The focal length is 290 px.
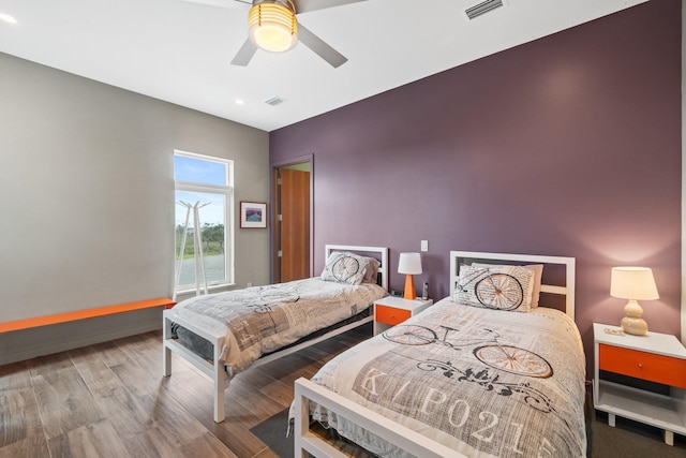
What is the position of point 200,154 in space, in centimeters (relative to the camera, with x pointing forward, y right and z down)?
(429, -207, -108)

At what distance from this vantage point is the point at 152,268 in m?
3.84

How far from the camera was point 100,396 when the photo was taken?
7.60ft

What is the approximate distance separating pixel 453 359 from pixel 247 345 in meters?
1.42

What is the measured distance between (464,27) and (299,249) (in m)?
4.09

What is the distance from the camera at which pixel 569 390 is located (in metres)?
1.31

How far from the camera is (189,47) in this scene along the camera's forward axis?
8.87ft

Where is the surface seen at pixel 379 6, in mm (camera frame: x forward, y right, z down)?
(2219, 279, -1672)

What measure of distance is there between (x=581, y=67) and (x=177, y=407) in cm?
420

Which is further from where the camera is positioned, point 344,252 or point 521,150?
point 344,252

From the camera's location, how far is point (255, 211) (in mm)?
4949

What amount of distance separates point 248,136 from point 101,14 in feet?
8.45

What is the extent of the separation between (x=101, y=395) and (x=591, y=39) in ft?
16.0

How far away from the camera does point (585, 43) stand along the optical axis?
244 centimetres

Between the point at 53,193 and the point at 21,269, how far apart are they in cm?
82

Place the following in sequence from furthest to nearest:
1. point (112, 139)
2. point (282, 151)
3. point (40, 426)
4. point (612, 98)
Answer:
point (282, 151), point (112, 139), point (612, 98), point (40, 426)

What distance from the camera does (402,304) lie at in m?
3.07

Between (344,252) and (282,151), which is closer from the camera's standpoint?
(344,252)

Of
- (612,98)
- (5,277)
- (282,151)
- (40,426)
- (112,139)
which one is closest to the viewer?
(40,426)

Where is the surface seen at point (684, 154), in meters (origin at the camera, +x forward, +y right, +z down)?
(2.05, 2.38, -0.51)

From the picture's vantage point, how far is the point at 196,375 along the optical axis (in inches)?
105

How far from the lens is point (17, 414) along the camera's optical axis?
6.86 feet

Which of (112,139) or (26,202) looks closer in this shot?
(26,202)
